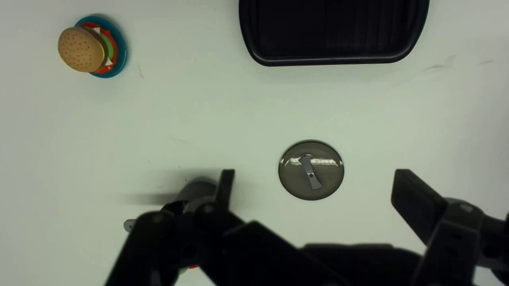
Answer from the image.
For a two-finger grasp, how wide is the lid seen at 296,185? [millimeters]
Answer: 114 millimeters.
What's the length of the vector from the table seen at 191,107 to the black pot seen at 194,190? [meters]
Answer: 0.144 meters.
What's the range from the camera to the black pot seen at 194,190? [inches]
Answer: 19.8 inches.
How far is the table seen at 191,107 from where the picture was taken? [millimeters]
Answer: 508 millimeters.
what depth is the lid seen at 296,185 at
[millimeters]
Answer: 524 millimeters.
